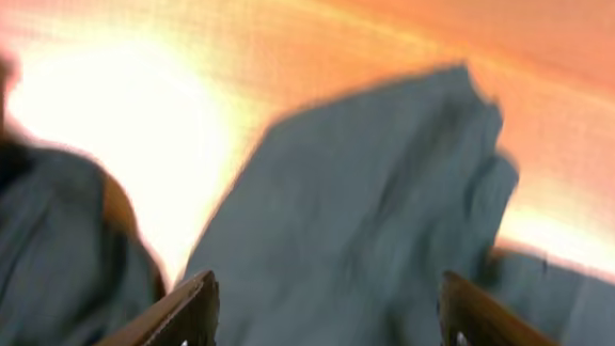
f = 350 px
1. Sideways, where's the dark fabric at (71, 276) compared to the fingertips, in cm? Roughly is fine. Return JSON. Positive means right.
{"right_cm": -16}
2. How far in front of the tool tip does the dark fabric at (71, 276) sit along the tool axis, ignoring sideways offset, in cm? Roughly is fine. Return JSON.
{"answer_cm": 9}
